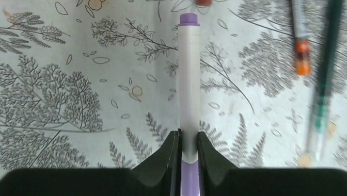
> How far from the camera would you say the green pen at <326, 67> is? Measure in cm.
15.8 cm
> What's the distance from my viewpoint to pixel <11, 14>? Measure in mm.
149 mm
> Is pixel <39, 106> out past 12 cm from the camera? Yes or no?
yes
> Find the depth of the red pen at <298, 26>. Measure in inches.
5.8 in
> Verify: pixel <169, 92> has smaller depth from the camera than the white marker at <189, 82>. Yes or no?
no
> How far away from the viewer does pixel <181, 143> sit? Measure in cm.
12.9 cm
